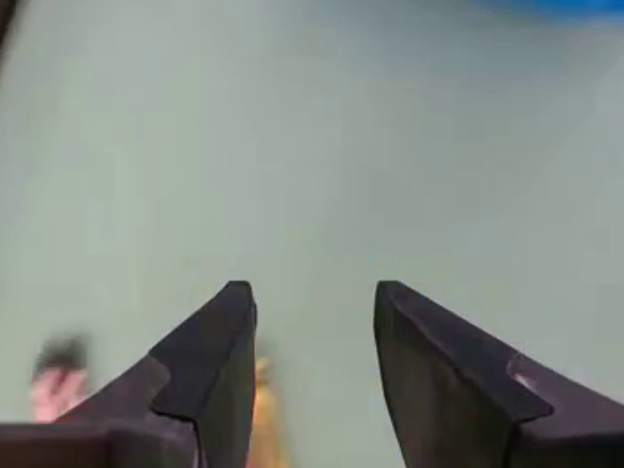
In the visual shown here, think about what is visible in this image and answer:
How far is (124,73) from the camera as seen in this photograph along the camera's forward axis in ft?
0.71

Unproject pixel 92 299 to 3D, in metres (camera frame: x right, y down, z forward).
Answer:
(-0.090, 0.027, 0.230)

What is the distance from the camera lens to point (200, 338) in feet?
0.26

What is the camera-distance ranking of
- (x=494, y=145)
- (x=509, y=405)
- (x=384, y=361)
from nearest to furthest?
(x=509, y=405), (x=384, y=361), (x=494, y=145)

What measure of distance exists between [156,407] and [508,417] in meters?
0.04

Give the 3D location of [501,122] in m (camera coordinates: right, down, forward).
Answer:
(0.067, -0.040, 0.209)

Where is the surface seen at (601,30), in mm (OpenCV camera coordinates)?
(99, -70, 202)

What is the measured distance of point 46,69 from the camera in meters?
0.22

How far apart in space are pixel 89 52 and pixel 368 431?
185 mm

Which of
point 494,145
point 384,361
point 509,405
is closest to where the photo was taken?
point 509,405

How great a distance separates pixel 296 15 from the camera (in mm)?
208

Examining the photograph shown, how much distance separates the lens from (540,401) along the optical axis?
65 mm

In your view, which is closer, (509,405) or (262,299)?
(509,405)

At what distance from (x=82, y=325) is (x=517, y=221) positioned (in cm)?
17.5

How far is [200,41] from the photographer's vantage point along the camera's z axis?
0.21 m

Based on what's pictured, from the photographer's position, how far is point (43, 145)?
0.22 m

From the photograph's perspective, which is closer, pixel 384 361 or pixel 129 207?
pixel 384 361

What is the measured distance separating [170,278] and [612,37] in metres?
0.18

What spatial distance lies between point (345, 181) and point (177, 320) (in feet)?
0.28

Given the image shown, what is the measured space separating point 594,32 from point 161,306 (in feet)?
0.62

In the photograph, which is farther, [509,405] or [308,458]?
[308,458]

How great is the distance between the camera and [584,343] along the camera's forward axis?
0.22m

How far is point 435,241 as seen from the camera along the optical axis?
217mm
